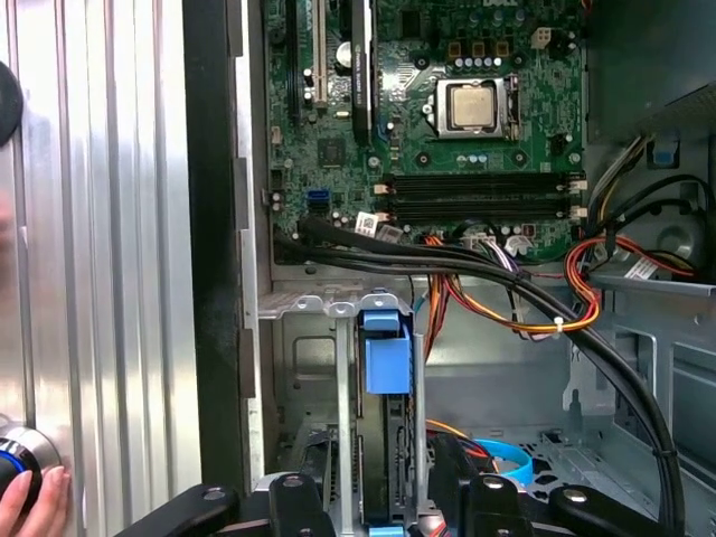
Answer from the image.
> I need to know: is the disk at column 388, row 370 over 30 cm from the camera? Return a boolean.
False
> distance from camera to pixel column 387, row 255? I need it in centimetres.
27.7
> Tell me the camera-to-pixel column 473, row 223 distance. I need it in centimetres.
33.0
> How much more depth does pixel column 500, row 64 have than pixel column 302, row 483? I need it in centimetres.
23.4
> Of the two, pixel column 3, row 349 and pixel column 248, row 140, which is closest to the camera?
pixel column 248, row 140
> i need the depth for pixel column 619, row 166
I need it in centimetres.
33.2
